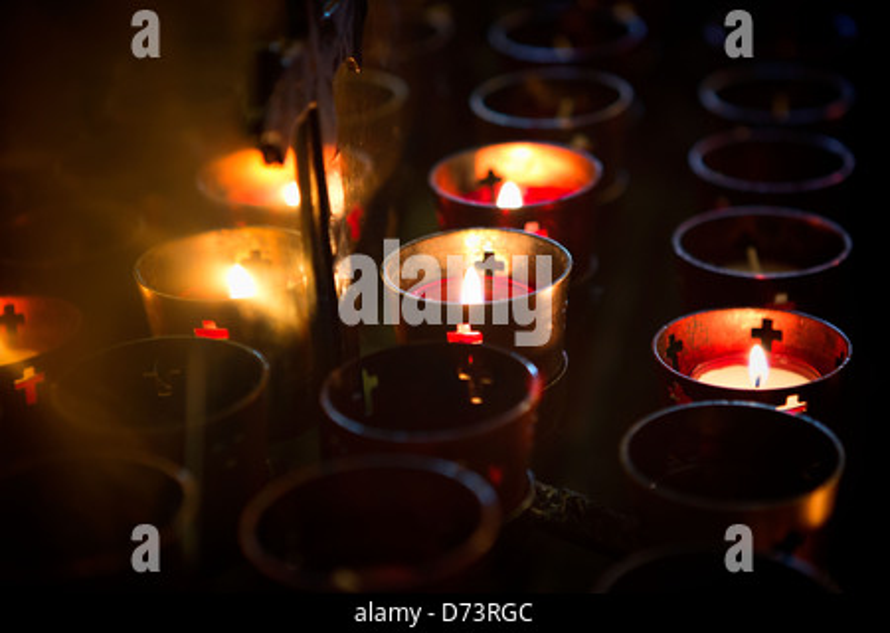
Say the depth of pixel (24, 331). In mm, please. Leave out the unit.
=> 480
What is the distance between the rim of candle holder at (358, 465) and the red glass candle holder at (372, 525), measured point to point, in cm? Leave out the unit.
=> 2.0
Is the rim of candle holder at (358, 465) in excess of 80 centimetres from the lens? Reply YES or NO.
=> NO
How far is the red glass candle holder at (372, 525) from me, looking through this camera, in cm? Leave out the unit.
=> 37.0
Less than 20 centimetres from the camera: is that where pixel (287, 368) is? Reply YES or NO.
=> NO
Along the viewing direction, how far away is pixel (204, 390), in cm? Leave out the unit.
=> 42.5
